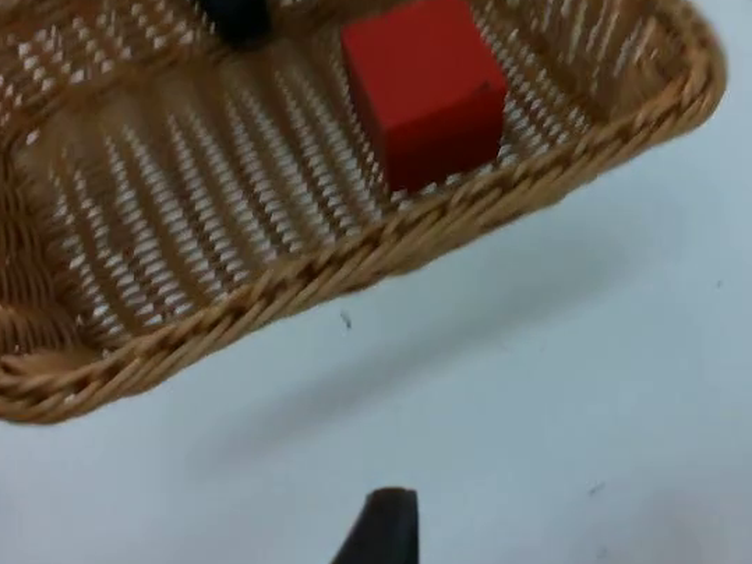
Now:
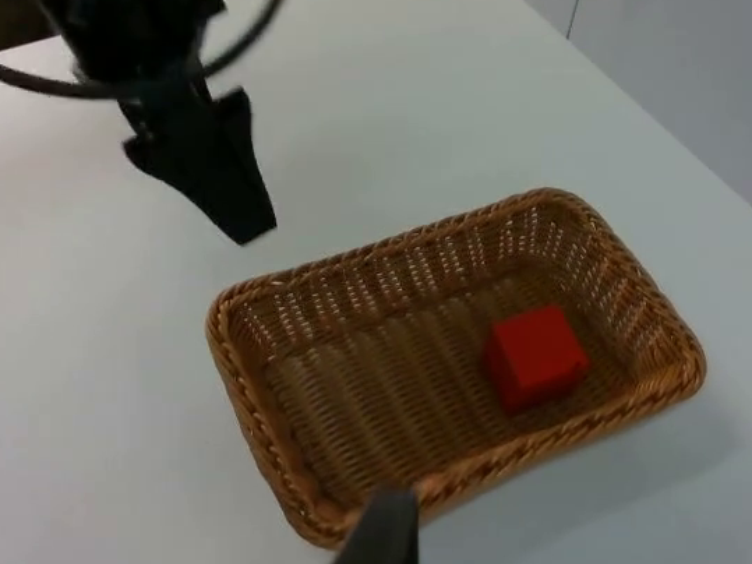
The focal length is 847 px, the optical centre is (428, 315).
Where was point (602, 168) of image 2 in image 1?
hidden
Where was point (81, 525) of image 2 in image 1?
hidden
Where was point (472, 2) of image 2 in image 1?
out of view
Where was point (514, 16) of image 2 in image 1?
out of view
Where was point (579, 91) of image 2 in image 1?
out of view
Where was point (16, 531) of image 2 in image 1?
hidden
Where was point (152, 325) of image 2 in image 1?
hidden
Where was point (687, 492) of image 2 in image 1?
out of view
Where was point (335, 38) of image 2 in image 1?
out of view
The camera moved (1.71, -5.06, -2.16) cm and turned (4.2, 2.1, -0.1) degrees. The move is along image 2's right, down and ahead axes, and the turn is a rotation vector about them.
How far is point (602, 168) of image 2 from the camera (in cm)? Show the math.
In image 1: hidden, so can't triangulate
Depth ~ 75.9 cm
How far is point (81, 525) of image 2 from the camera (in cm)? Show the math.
In image 1: hidden, so can't triangulate
Depth ~ 52.4 cm
